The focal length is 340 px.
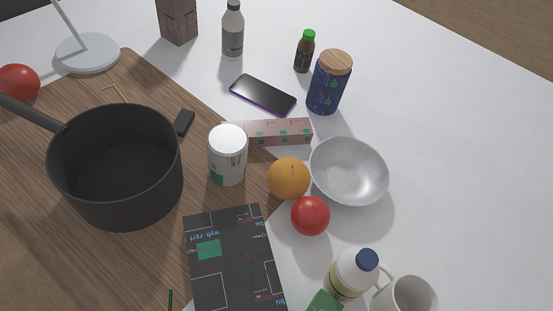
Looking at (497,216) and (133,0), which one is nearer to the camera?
(497,216)

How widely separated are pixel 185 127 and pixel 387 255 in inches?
18.64

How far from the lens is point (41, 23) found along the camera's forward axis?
87.4 centimetres

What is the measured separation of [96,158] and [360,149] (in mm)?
533

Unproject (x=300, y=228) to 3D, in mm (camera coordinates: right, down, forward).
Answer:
(42, 127, 595)

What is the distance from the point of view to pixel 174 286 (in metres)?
0.550

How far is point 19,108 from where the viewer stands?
557mm

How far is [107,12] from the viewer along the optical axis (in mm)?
933

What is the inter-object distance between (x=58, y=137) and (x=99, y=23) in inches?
19.05

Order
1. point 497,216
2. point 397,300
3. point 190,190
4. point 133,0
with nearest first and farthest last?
point 397,300
point 190,190
point 497,216
point 133,0

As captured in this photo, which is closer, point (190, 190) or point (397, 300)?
point (397, 300)

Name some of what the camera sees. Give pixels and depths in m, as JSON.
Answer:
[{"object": "phone", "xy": [263, 95], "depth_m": 0.816}, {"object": "bowl", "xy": [349, 171], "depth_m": 0.724}, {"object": "bottle", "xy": [232, 32], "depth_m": 0.810}, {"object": "pot", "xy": [112, 163], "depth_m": 0.660}]

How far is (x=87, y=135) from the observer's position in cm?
61.8

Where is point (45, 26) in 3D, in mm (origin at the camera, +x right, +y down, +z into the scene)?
(-588, -329, 869)

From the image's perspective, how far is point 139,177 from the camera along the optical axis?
65.0cm

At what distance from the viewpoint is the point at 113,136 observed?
66.1 centimetres

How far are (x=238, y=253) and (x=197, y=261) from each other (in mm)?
67

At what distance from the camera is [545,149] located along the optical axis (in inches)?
33.27
